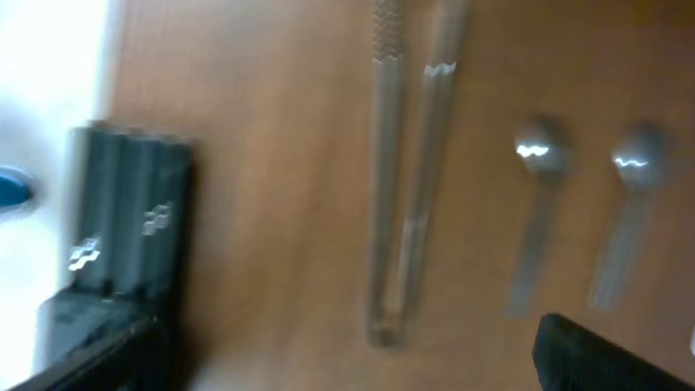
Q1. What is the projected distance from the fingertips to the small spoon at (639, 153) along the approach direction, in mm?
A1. About 175 mm.

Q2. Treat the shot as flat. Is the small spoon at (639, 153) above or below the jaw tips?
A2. In the shot, the small spoon at (639, 153) is above the jaw tips.

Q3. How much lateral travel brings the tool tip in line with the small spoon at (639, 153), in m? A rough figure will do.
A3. About 0.19 m to the right.

